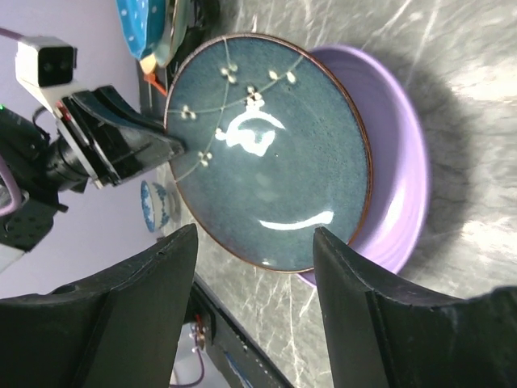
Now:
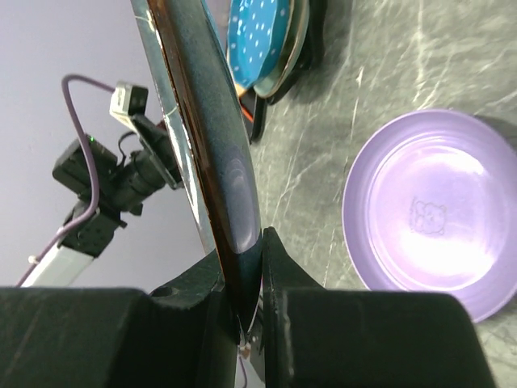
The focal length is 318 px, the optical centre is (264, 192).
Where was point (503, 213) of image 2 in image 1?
[399, 157]
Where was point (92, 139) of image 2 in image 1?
moved
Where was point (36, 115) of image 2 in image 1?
out of view
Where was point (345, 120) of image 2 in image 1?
hidden
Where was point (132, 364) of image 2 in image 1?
on the gripper
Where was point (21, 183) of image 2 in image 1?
out of view
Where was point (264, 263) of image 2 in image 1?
on the gripper
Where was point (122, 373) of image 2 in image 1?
on the gripper
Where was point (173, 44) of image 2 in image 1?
moved
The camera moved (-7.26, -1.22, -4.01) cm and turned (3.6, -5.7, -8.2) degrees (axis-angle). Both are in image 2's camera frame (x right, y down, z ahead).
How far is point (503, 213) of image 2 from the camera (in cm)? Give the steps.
Same point in image 1: (399, 157)
Lens distortion: small
Corrected for the turn = (399, 157) rotated by (-3.6, 5.7, 8.2) degrees = (440, 199)
Shift in x = 440 - 503 = -63 px
Pixels from centre = 440 - 264 = 176 px
Depth = (focal length * move right - pixels from centre * move ahead) / shift = (318 * (-7.26) - 176 * (-4.01)) / (-63) = (-2308.68 - (-705.76)) / (-63) = -1602.92 / (-63) = 25.4 cm
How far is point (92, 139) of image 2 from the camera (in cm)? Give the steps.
Same point in image 1: it moved, so can't triangulate
Depth ≈ 41.2 cm
